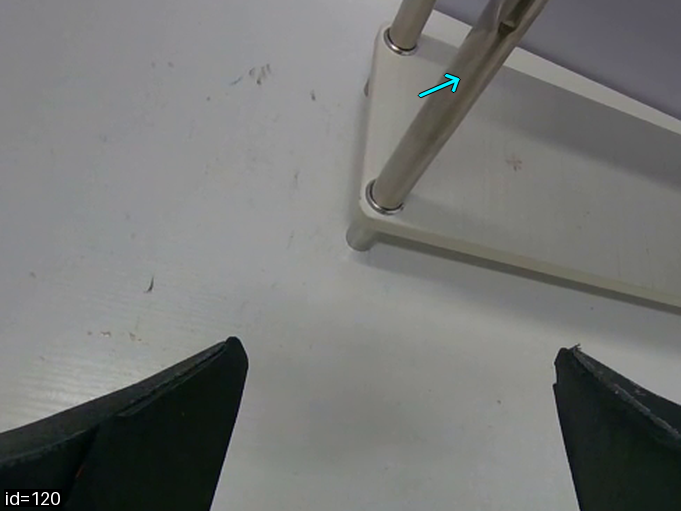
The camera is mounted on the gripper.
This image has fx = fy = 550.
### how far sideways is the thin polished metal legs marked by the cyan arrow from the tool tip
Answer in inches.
0.9 inches right.

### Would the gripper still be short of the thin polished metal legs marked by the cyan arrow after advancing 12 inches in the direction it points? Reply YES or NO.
NO.

